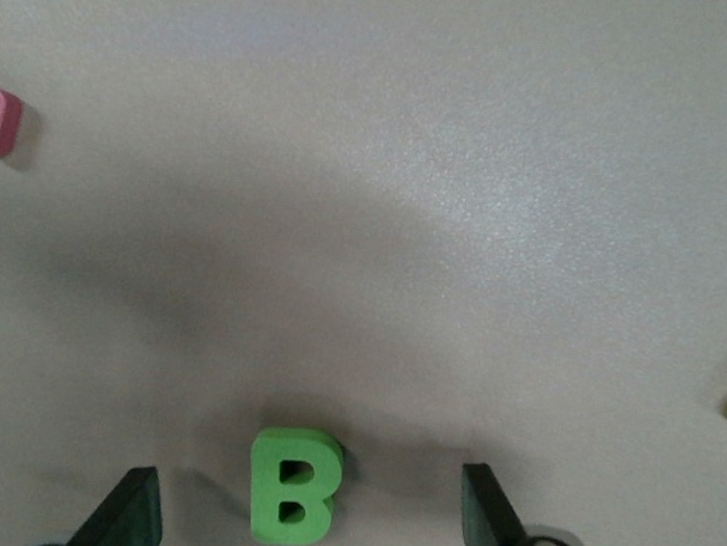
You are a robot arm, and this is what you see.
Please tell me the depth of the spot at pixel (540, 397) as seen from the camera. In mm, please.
That's 152 millimetres.

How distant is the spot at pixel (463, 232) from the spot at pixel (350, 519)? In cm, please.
About 8.7 centimetres, straight-line.

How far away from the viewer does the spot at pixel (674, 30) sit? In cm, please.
About 14.3 centimetres from the camera.

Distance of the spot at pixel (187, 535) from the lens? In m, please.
The depth is 0.154 metres.

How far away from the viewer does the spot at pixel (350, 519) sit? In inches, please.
About 6.1 inches from the camera.

